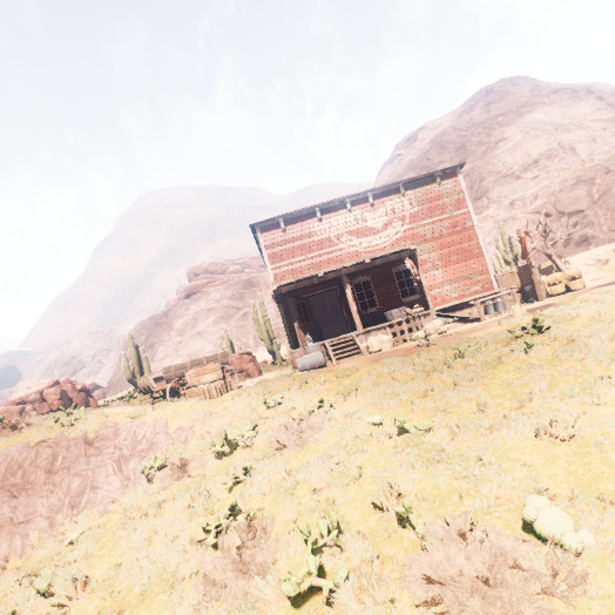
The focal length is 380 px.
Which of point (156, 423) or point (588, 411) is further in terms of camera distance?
point (156, 423)

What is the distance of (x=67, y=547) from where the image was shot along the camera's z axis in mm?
7652

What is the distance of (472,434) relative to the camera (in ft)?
20.2

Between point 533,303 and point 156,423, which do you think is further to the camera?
point 533,303

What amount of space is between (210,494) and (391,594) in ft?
15.2

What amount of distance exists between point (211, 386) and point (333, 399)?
479 centimetres

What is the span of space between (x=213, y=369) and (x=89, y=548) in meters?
6.68

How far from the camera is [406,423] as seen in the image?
736 centimetres

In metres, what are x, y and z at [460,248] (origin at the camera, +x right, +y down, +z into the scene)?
(7.19, -2.71, 18.05)

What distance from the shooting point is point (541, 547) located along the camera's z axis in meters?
3.57

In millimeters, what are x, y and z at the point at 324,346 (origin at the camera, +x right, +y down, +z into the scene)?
(705, 1713, 15772)

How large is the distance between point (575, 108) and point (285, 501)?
2257 inches

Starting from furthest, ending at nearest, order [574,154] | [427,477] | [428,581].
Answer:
[574,154] > [427,477] > [428,581]

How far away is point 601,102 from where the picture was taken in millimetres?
45852

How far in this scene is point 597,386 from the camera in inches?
243

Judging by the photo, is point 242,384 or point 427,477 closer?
point 427,477

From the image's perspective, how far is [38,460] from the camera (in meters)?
9.65

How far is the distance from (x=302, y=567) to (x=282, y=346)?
120 ft

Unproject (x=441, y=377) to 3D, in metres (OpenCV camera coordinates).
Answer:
(3.05, 1.62, 8.53)

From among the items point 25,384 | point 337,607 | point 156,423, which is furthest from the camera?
point 25,384

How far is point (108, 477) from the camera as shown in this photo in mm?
9450

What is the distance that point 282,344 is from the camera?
41.8 m

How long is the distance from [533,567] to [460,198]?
57.1 ft
